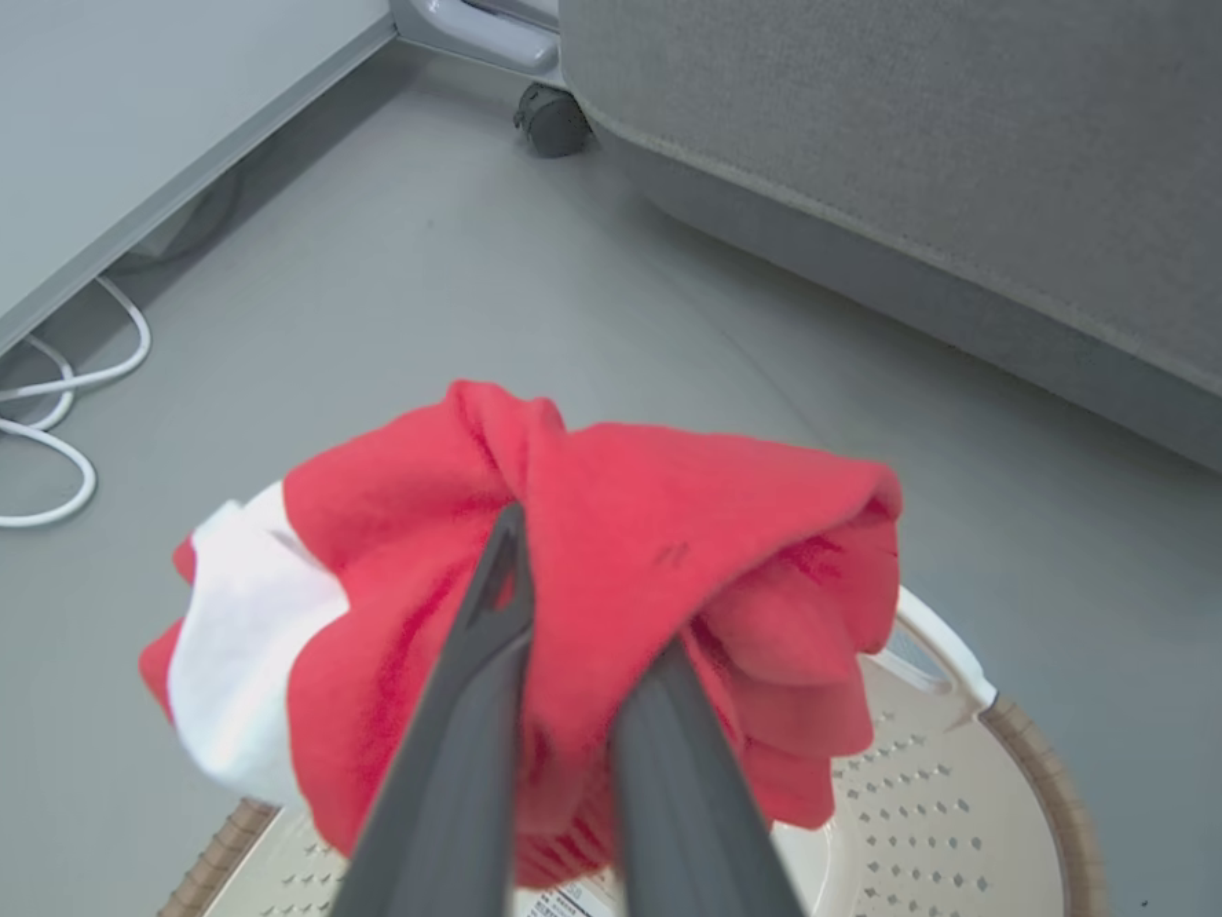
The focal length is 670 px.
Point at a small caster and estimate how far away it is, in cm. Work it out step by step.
Position in the image: (551, 119)
Endpoints: (527, 88), (574, 153)
Apparent size = √((574 - 527)² + (153 - 88)²) = 80 px
Actual size ≈ 6.4 cm
Distance from the camera = focal length × actual size / apparent size = 670 × 6.4 / 80 = 53.6 cm
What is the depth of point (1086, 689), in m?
0.351
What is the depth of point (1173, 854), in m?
0.312
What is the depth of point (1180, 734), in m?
0.336
